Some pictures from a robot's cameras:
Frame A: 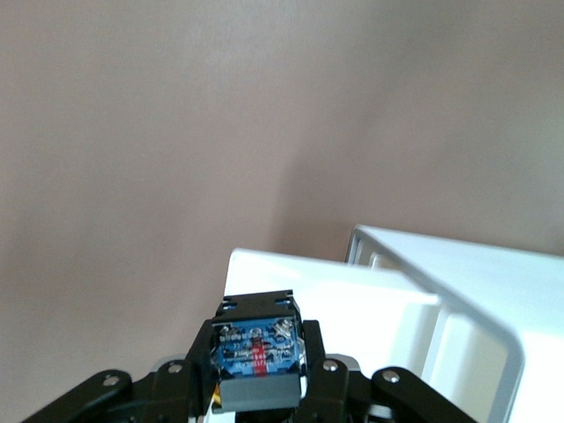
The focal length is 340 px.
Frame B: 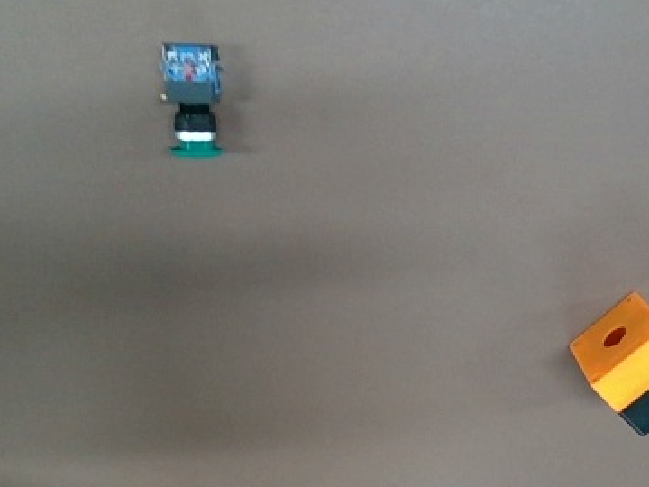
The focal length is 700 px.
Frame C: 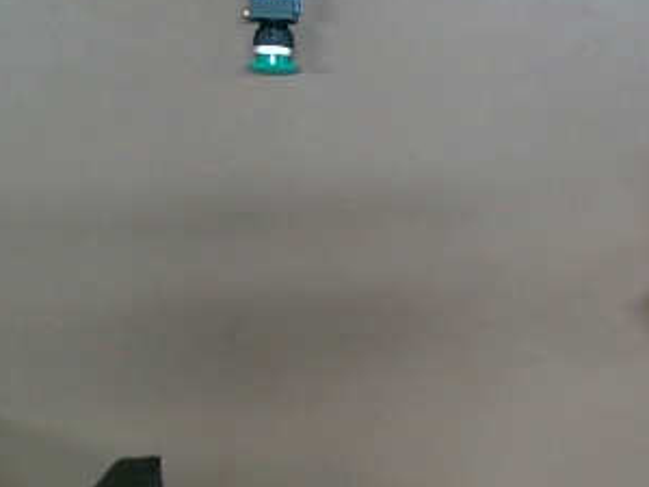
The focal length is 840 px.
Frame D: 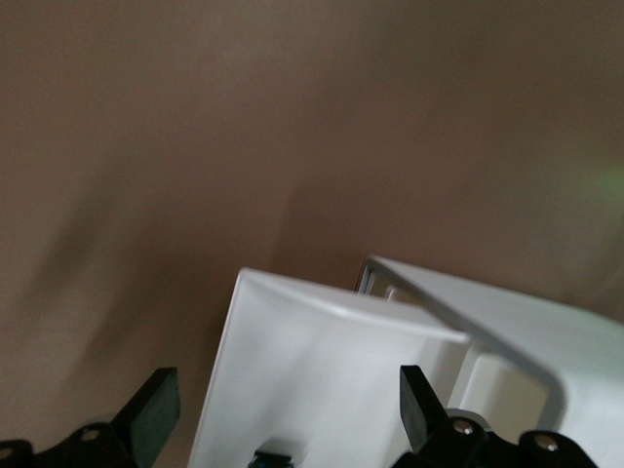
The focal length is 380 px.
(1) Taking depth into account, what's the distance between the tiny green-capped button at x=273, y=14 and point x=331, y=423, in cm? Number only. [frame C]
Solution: 33.0
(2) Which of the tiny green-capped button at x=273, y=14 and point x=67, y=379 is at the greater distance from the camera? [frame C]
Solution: point x=67, y=379
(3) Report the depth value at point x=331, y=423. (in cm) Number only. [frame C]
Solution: 70.8
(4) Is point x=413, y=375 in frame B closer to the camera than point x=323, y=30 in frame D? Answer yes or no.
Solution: no
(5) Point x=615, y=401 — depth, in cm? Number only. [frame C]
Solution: 65.8
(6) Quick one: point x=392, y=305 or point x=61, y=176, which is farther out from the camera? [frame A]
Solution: point x=61, y=176
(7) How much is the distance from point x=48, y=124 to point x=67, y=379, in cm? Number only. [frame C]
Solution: 21.0
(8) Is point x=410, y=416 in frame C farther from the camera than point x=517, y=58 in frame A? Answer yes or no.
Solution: yes
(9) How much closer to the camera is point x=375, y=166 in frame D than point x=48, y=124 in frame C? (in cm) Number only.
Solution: 25.4
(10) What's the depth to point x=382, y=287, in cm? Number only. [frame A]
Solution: 25.7
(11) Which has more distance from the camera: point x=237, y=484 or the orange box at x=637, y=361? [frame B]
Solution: point x=237, y=484
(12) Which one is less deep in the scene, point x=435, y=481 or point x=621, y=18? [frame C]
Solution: point x=621, y=18
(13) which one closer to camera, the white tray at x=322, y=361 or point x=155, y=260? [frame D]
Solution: white tray at x=322, y=361
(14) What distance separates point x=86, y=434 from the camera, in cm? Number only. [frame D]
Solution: 10.2
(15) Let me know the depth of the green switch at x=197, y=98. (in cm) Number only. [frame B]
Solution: 51.6
